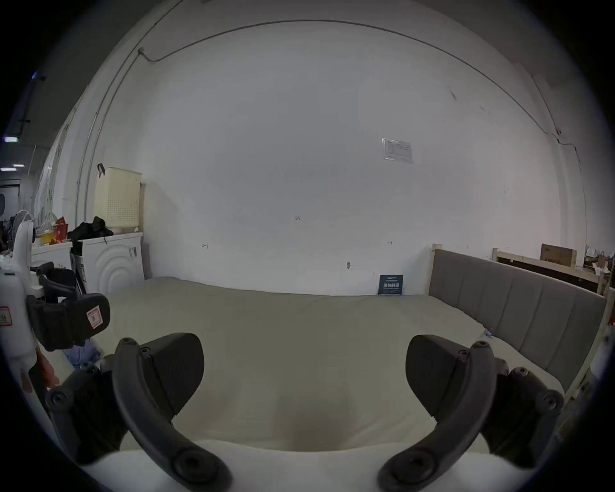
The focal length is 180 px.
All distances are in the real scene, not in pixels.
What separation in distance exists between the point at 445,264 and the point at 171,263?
188.3cm

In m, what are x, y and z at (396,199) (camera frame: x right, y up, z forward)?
(0.573, 0.302, 1.066)

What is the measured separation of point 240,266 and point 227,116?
3.573ft

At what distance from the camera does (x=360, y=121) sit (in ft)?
3.324

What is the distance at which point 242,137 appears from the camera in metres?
1.047

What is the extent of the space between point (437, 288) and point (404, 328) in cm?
49.2

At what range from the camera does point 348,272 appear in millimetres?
1120

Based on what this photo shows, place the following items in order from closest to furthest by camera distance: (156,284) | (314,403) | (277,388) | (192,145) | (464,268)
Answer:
(314,403) < (277,388) < (464,268) < (156,284) < (192,145)

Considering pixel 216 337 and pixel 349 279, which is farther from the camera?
pixel 349 279

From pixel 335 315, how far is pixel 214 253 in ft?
2.876

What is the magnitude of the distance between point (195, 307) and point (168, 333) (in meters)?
0.257

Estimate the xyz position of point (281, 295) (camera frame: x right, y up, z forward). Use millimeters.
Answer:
(-154, -287, 1032)

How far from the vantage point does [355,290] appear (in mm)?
1130

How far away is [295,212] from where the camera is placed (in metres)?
1.092

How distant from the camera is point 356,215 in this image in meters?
1.084

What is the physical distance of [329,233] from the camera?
3.607ft

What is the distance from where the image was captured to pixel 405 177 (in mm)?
1047

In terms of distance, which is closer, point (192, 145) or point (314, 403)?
point (314, 403)

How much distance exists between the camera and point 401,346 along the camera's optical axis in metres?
0.529

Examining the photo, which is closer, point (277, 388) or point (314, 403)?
point (314, 403)

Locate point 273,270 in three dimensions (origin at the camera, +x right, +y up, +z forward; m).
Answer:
(-0.213, -0.150, 1.128)

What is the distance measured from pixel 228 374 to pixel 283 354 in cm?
18.8

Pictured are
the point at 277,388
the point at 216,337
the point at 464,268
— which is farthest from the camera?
the point at 464,268
